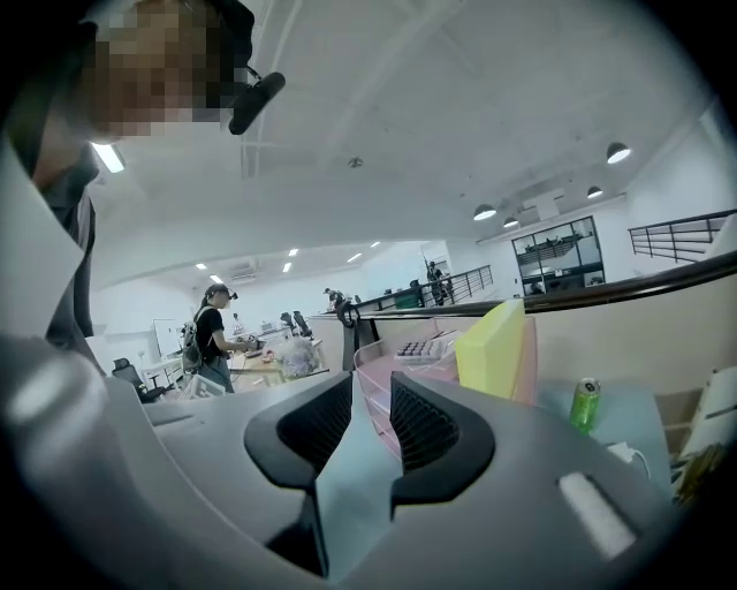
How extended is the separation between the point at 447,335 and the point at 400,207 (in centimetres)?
386.0

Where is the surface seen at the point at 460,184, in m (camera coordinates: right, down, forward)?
(2.355, -2.721, 3.861)

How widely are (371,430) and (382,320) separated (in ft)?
2.22

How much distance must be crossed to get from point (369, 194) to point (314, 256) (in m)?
3.05

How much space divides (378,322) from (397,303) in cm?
264.1

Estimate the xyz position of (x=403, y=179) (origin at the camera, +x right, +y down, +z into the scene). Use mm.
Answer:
(757, -2468, 3501)

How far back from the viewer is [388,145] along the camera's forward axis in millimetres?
2521

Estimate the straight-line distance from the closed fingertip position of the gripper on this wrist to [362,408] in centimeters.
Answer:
64.3

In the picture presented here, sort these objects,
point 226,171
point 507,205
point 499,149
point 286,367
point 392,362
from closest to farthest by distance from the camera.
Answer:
point 392,362, point 286,367, point 226,171, point 499,149, point 507,205

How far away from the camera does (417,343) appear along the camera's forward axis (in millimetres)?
427

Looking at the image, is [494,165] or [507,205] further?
[507,205]

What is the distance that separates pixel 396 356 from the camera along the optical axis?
0.40 metres

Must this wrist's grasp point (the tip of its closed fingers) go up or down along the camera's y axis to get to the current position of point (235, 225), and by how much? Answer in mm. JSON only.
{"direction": "up", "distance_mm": 1008}

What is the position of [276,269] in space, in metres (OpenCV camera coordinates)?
(-3.088, -0.661, 5.363)

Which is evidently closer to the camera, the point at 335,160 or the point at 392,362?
the point at 392,362

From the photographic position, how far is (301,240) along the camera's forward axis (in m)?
2.68

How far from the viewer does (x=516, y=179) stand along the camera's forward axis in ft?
11.49

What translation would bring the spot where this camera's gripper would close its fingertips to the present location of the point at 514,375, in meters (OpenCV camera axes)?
(0.274, 0.106, 0.141)

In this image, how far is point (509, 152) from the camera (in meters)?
2.60

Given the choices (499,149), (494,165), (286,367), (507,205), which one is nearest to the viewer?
(286,367)

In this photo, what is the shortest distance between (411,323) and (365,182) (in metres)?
3.36

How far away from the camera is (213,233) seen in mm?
1971

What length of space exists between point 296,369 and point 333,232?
2815mm

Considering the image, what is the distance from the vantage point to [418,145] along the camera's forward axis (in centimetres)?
257.8

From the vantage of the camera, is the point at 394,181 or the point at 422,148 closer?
the point at 422,148

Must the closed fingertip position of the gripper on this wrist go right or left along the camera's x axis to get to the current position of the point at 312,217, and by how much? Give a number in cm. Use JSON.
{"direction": "left", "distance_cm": 97.1}

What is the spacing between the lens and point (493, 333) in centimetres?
21.3
